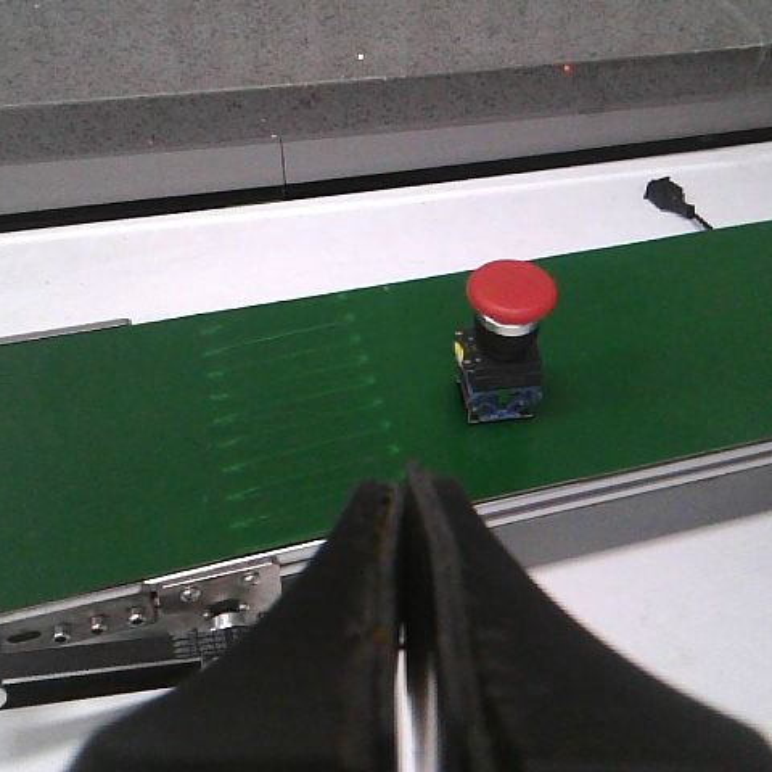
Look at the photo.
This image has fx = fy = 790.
Depth to the red button, please. Answer in m. Roughly is fine. Number only.
Answer:
0.33
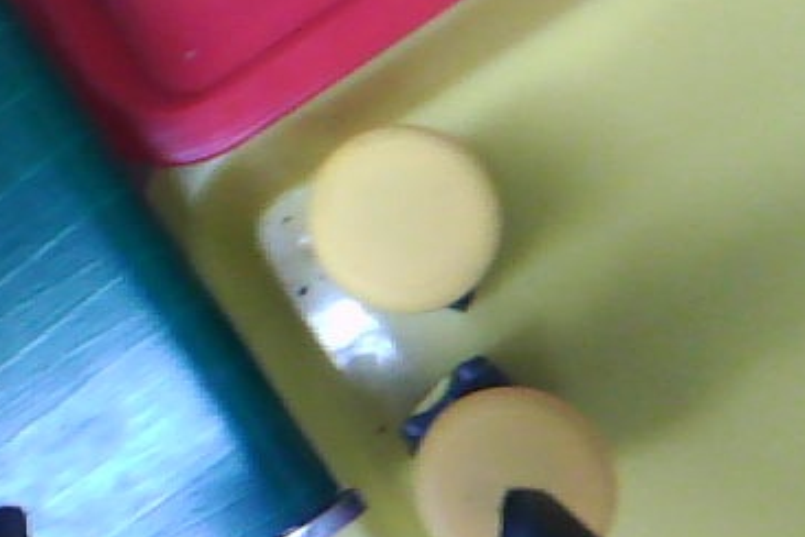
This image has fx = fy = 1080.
Depth to the yellow button at <405, 207>, please. Answer in m. Roughly is fine. Number only.
Answer:
0.22
